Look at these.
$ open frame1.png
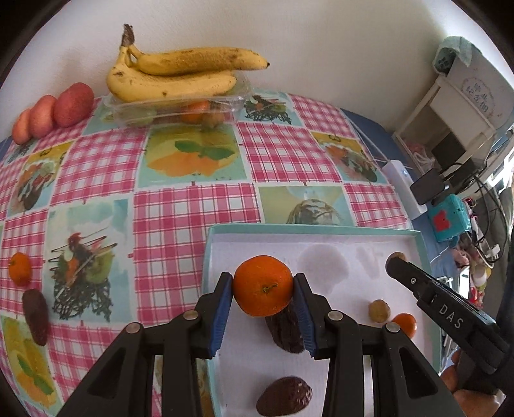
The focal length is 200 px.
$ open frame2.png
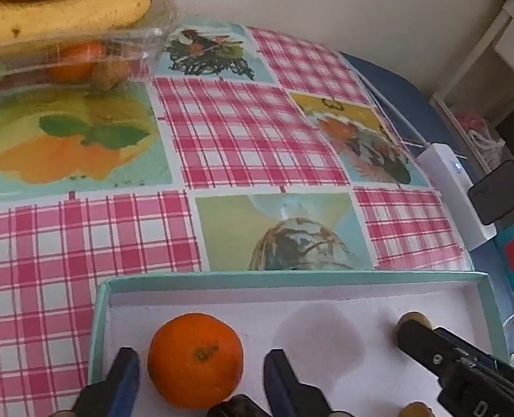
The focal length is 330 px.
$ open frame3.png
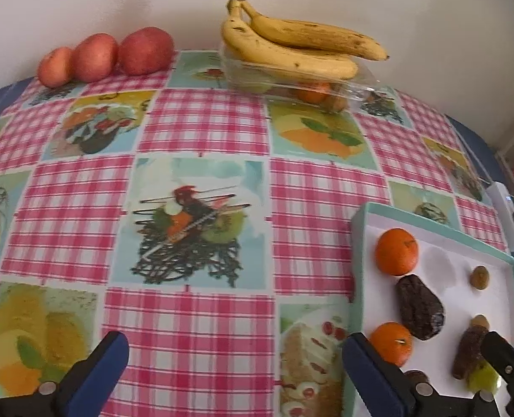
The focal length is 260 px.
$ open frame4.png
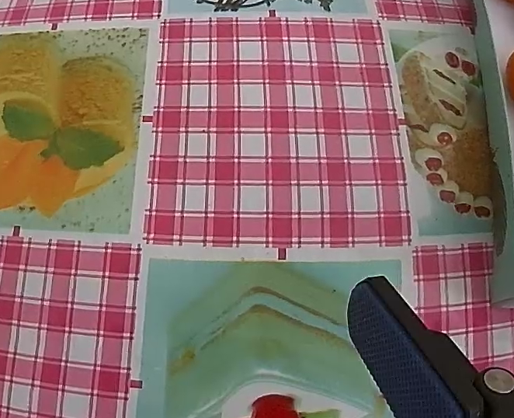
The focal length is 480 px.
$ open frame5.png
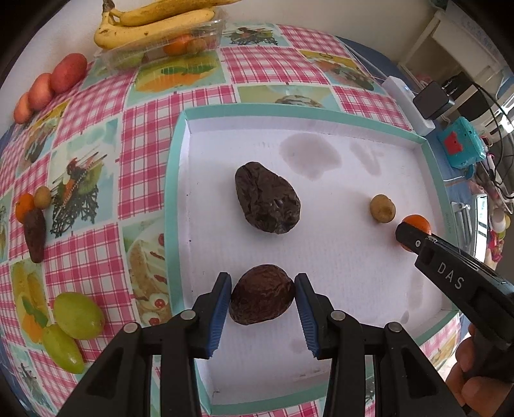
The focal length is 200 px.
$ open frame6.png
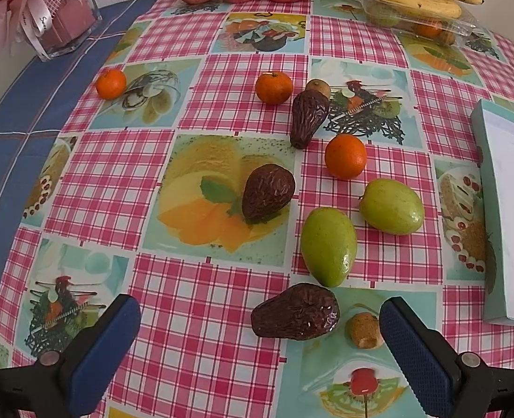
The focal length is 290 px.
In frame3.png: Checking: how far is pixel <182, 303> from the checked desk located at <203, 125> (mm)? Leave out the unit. 175
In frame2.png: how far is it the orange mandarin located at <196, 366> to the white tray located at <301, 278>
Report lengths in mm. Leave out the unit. 69
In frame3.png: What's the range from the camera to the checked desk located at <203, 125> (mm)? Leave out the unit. 252
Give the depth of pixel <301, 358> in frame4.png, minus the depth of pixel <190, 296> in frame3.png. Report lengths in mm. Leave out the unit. 32
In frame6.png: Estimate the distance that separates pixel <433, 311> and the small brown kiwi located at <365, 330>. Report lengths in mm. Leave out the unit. 67
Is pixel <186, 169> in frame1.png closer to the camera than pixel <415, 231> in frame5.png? No
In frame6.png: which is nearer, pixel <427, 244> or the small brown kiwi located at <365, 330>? small brown kiwi located at <365, 330>
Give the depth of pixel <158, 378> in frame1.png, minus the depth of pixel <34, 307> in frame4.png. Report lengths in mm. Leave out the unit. -89
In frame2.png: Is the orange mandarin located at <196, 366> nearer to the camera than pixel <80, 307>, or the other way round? orange mandarin located at <196, 366>
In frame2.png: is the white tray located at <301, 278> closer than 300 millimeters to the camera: Yes
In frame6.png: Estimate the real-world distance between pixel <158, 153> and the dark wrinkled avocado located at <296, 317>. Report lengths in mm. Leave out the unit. 194
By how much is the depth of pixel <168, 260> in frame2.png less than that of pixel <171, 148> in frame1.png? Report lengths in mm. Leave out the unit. 41
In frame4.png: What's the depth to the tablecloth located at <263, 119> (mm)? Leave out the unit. 230
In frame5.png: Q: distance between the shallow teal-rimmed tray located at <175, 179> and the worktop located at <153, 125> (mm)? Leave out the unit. 84
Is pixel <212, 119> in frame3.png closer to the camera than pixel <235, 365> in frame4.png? No
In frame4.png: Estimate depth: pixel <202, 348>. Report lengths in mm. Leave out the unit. 198
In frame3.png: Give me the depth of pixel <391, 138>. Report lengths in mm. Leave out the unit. 302
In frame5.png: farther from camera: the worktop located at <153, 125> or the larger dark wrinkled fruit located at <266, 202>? worktop
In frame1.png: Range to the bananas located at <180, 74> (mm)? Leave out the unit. 186
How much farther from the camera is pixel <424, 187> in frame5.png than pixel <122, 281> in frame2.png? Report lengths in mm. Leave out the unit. 74
